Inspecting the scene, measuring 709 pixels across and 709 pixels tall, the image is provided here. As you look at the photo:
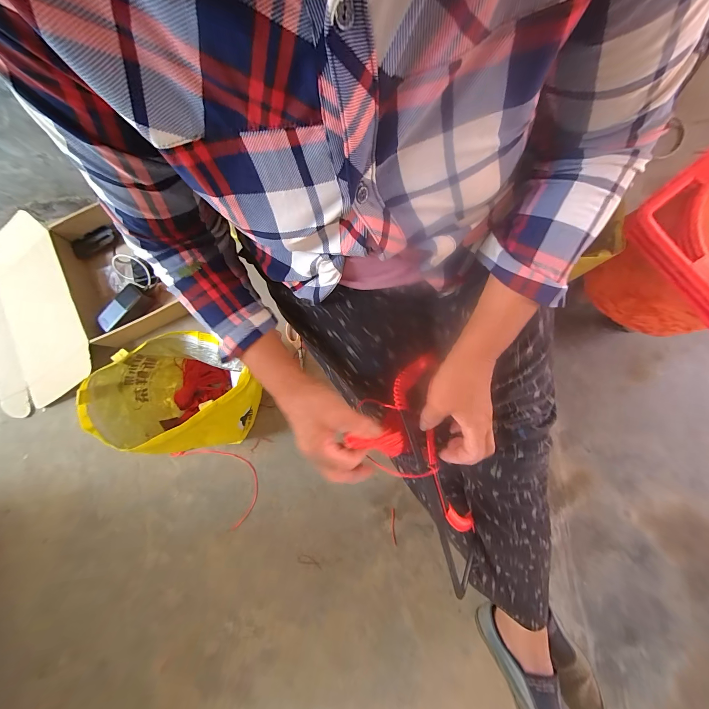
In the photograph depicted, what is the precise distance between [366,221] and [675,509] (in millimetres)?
970

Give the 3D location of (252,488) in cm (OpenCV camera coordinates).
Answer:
(-24.4, 32.2, 72.1)

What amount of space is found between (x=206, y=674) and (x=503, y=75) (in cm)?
108.5

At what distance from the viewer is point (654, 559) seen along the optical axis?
27.60 inches

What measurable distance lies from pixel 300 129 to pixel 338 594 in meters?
0.832

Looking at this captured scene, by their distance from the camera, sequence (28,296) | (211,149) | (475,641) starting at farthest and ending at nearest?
(28,296) → (475,641) → (211,149)

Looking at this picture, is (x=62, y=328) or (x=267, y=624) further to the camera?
(x=62, y=328)

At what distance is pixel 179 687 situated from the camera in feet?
2.175

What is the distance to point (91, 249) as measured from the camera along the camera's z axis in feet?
2.494

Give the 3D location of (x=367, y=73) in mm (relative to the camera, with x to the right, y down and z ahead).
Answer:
(7, -159, 170)

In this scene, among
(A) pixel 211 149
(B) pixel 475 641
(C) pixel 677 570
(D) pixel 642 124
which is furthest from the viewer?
(C) pixel 677 570

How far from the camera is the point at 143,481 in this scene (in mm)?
725

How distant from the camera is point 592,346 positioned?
30.89 inches

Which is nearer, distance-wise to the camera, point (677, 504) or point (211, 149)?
point (211, 149)

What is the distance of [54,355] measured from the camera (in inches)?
32.09

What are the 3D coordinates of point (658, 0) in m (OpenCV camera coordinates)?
(0.171, -0.200, 0.169)

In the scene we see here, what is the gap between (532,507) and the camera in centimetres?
43.3

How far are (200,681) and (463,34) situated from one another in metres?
1.102

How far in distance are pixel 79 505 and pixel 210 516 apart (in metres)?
0.321

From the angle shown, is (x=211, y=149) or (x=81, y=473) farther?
(x=81, y=473)

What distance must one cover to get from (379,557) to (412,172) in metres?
0.747

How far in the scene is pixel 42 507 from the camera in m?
0.732

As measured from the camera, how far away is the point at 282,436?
0.741 meters
